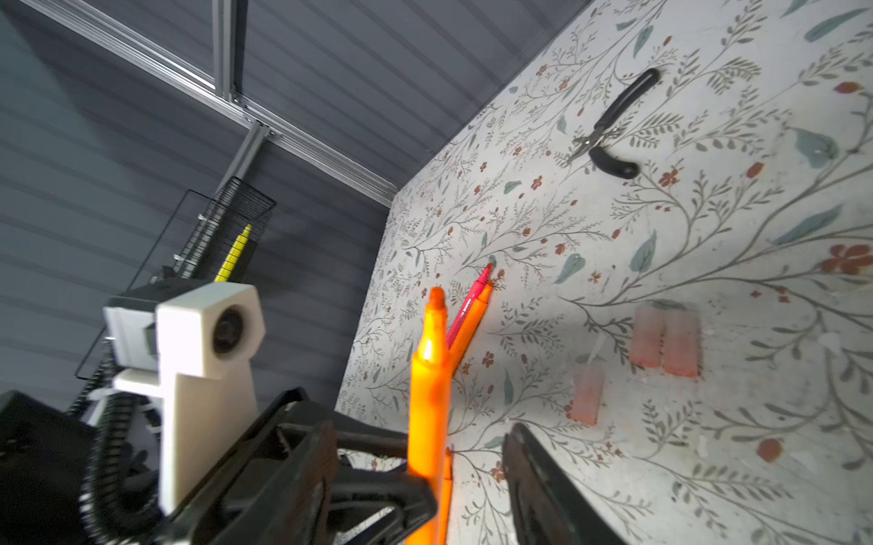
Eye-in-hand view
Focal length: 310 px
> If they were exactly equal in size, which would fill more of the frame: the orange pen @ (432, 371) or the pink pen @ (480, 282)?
the orange pen
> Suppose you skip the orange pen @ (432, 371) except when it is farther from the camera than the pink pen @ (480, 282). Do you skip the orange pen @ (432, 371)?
yes
